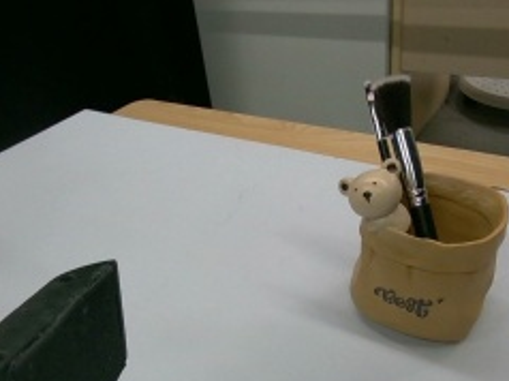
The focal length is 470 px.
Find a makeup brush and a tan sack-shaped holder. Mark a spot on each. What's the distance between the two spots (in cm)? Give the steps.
Makeup brush: pixel (388, 88), depth ~ 26.7 cm
Tan sack-shaped holder: pixel (420, 283), depth ~ 24.7 cm
Offset in the image plane ~ 11.1 cm
Depth offset = 26.7 - 24.7 = 2.0 cm
Distance = sqrt(offset in the image plane**2 + depth offset**2) = sqrt(11.1**2 + 2.0**2) = 11.3 cm
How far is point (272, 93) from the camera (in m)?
1.725
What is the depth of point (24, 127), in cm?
132.0
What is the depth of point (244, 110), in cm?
183.4
